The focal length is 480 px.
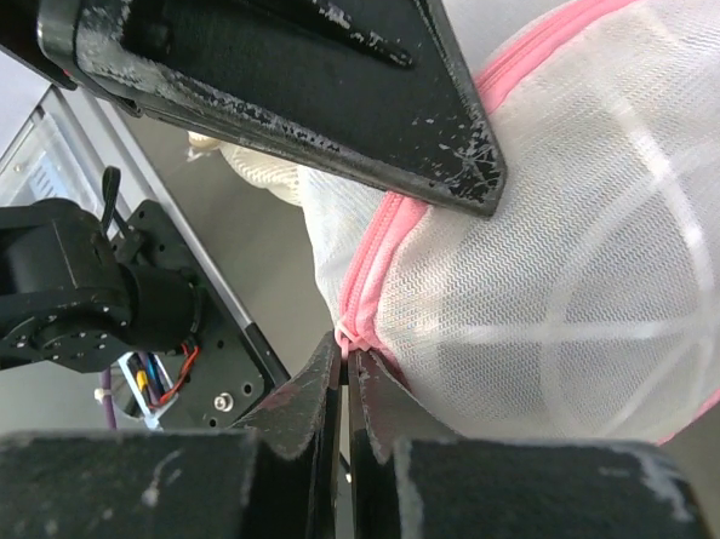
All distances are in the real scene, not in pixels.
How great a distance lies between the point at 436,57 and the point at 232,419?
302 mm

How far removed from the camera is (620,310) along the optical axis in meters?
0.111

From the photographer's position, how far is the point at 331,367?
109 mm

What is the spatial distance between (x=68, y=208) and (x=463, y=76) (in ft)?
0.837

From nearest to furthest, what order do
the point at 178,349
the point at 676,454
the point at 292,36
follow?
the point at 292,36, the point at 676,454, the point at 178,349

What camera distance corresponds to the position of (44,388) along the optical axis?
0.439m

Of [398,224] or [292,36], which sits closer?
[292,36]

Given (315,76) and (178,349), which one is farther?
(178,349)

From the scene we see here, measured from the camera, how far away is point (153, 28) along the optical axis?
0.076 meters

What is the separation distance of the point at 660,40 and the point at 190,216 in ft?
1.144

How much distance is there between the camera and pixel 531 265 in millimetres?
108

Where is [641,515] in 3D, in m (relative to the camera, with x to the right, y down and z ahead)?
(0.018, 0.016, 0.030)

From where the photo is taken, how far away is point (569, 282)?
0.356ft

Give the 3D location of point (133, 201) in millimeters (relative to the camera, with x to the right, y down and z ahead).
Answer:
(-199, -60, 416)

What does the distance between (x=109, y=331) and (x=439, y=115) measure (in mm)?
239

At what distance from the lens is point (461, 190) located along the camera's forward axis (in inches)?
4.05

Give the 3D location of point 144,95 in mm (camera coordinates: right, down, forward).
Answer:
(-33, -27, 73)

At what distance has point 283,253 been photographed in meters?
0.342

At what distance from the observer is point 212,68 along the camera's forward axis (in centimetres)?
8.3

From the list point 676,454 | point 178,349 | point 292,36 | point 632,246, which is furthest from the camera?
point 178,349

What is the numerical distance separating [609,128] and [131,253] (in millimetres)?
378

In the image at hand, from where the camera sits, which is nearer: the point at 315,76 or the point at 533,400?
the point at 315,76

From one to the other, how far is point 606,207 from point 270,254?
27.0 cm
